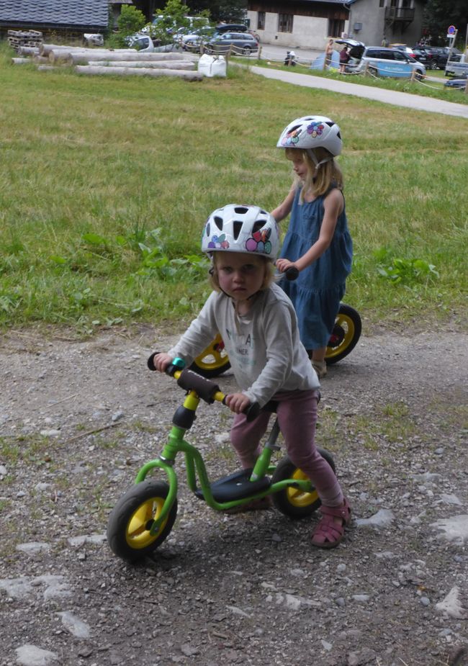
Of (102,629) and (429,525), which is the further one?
(429,525)

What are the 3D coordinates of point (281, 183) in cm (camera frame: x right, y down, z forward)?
(67, -214, 1180)

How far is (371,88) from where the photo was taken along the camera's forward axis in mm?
32938

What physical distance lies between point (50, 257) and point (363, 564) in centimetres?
456

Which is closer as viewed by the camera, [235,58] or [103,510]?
[103,510]

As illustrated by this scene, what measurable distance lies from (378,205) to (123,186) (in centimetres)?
334

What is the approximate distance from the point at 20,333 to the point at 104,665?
11.2 feet

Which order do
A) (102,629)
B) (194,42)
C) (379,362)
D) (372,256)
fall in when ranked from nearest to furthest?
(102,629), (379,362), (372,256), (194,42)

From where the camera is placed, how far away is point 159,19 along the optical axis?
123 ft

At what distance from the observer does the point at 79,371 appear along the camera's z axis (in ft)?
17.5

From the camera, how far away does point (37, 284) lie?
21.5 ft

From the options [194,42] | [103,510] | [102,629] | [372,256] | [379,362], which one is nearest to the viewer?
[102,629]

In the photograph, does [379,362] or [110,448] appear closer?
[110,448]

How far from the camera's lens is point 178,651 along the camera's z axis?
2.95 meters

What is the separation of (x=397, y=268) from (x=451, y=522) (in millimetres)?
4123

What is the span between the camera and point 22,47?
106 ft

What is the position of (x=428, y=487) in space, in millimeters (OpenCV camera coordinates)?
(993, 792, 4223)

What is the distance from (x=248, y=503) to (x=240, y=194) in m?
7.15

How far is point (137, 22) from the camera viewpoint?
39.8m

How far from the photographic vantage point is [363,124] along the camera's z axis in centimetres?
2034

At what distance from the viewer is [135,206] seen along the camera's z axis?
940 centimetres

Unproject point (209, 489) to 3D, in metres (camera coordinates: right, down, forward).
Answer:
(-0.11, 0.66, 3.50)

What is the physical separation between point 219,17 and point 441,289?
222 ft
